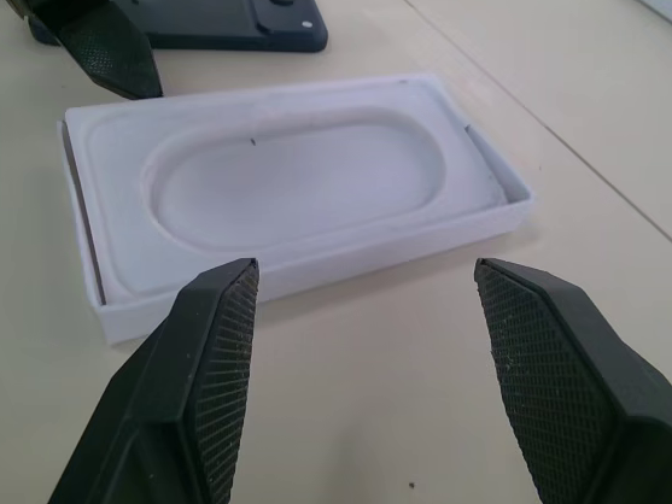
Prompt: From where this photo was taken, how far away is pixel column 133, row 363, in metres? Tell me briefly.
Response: The estimated depth of pixel column 133, row 363 from the camera is 0.064 metres.

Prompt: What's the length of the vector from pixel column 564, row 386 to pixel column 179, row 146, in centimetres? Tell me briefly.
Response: The estimated distance from pixel column 179, row 146 to pixel column 564, row 386 is 16.4 centimetres.

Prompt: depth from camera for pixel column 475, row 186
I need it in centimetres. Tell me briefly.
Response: The distance from the camera to pixel column 475, row 186 is 21.8 centimetres.

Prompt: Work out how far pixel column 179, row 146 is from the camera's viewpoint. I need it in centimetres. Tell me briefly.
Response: Measured from the camera, pixel column 179, row 146 is 18.8 centimetres away.

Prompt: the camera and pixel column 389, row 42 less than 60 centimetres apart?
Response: Yes.

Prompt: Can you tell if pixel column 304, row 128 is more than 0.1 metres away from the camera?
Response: Yes.

